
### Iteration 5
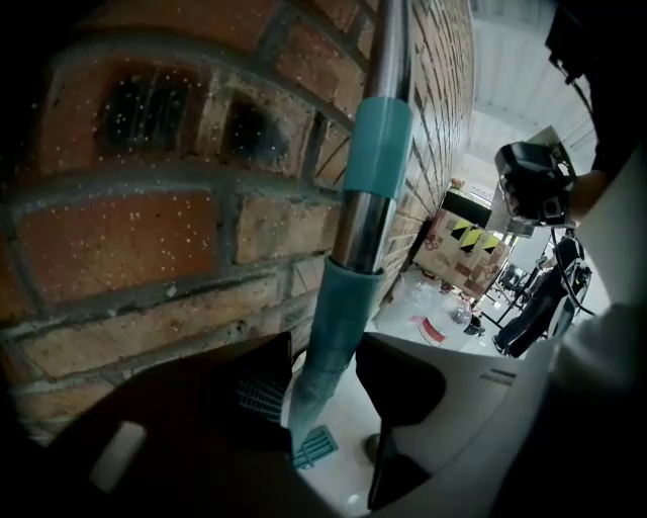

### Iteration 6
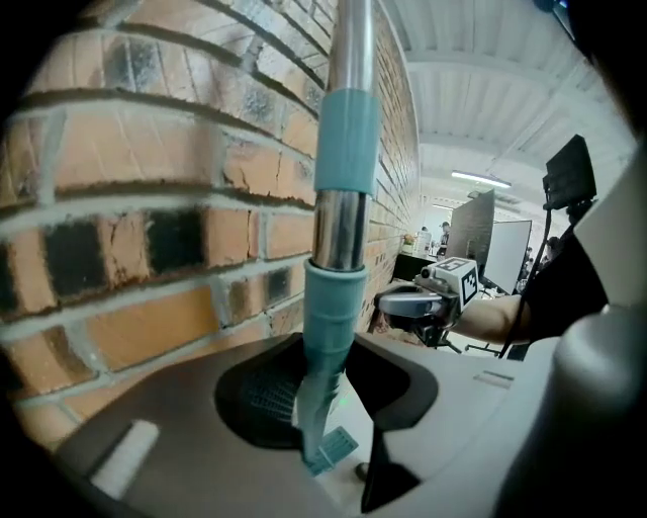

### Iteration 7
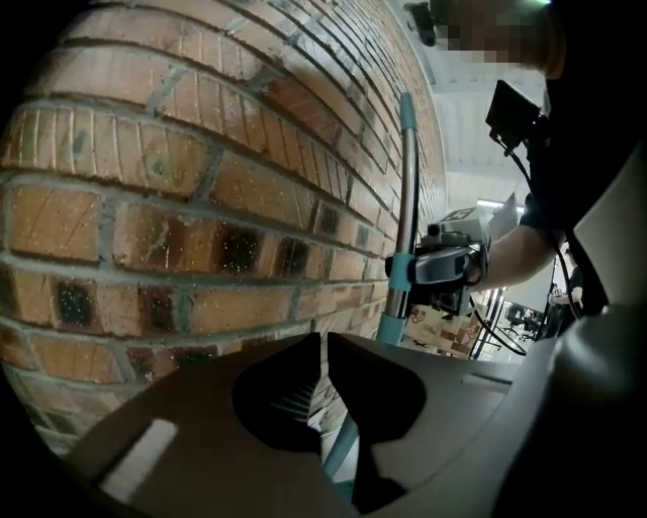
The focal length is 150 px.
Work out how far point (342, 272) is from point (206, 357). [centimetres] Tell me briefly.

22.5 centimetres

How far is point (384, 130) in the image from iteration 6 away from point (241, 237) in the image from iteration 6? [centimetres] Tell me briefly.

Estimated: 52.9 centimetres.

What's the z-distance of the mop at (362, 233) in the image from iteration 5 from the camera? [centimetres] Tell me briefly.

5.5 centimetres.

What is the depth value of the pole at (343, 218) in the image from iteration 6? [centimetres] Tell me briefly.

Depth: 5.8 centimetres.

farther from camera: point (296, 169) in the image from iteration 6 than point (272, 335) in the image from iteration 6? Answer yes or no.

no

